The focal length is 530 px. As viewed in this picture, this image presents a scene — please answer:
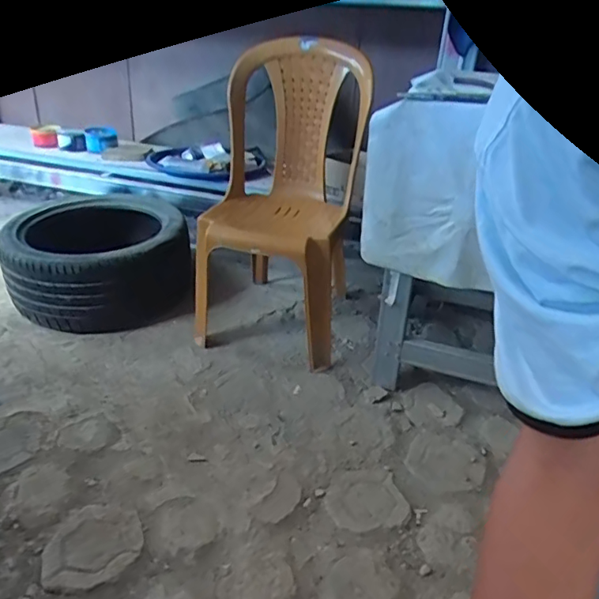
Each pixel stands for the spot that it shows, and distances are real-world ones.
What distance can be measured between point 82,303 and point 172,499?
2.608 ft

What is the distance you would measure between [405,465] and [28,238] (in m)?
1.662

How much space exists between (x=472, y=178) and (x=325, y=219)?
61.3cm

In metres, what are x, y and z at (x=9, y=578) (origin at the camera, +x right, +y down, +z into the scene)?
(-0.558, 0.536, 1.027)

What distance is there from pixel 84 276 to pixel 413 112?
1095 mm

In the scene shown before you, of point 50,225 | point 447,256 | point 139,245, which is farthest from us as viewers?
point 50,225

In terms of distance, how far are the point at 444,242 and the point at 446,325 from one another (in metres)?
0.601

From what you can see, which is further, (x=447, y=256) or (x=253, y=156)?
(x=253, y=156)

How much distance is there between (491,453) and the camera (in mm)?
1347

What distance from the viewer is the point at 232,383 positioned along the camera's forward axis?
1.571m

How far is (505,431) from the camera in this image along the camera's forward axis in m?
1.405

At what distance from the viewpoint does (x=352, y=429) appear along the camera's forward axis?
55.31 inches

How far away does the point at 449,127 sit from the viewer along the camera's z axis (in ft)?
3.925

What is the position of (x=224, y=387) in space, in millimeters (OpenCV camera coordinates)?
(-219, 256, 1550)

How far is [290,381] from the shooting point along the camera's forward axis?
1590 mm

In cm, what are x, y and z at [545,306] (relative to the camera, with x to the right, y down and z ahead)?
(14.4, 0.4, 31.3)

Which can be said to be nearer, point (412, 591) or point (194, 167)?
point (412, 591)

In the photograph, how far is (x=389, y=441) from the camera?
1.366 m

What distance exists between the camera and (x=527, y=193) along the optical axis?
0.956 feet

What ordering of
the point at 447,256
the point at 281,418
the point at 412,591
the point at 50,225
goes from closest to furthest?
the point at 412,591, the point at 447,256, the point at 281,418, the point at 50,225

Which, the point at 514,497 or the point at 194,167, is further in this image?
the point at 194,167

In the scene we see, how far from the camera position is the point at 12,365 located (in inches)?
63.80

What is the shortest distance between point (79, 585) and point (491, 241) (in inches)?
41.54
